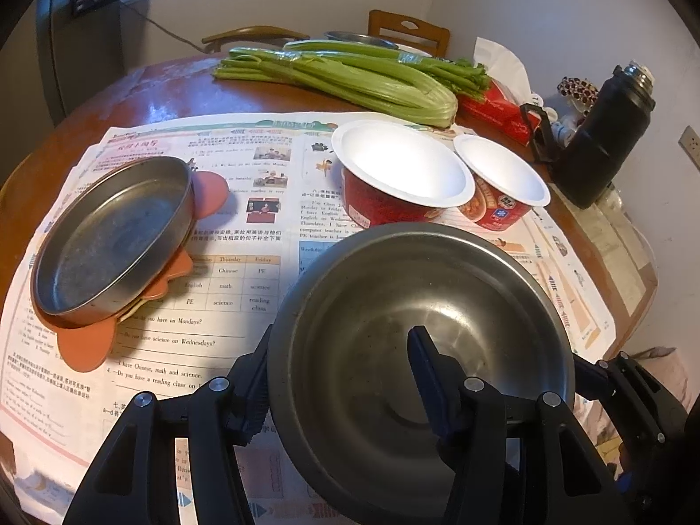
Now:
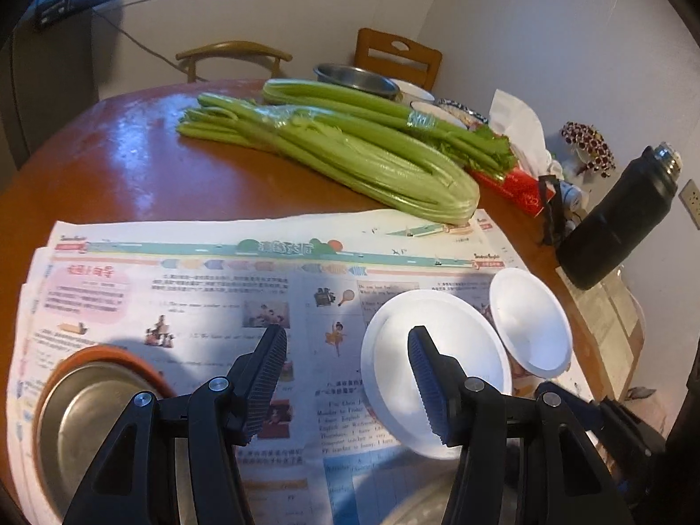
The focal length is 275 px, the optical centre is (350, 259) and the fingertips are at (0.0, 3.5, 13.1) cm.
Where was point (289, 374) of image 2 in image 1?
[282, 183]
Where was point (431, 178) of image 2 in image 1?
[413, 88]
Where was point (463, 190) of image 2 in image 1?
[441, 96]
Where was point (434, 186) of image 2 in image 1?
[416, 93]
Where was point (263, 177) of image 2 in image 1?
[280, 96]
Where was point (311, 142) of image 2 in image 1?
[317, 68]
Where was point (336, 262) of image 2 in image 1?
[332, 132]
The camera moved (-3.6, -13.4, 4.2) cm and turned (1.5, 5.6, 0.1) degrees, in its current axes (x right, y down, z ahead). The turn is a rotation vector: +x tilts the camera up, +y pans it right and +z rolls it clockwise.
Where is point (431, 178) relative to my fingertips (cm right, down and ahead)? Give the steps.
Match in image 1: (413, 88)
Lens distortion: too large to triangulate
Depth ≈ 28.2 cm
Right of the camera ≈ 8.9 cm
Down from the camera ≈ -9.0 cm
From the fingertips = (right, down, depth) - fingertips = (8.9, -9.0, 28.2) - (0.0, 3.5, 13.1) = (8.9, -12.5, 15.1) cm
Between the fingers? no
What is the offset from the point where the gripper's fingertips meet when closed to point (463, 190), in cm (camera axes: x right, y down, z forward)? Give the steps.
Match in image 1: (441, 96)
Lens distortion: too large to triangulate
Depth ≈ 27.9 cm
Right of the camera ≈ 12.6 cm
Down from the camera ≈ -7.7 cm
From the fingertips = (right, down, depth) - fingertips = (12.6, -7.7, 27.9) - (0.0, 3.5, 13.1) = (12.6, -11.2, 14.8) cm
Between the fingers? no
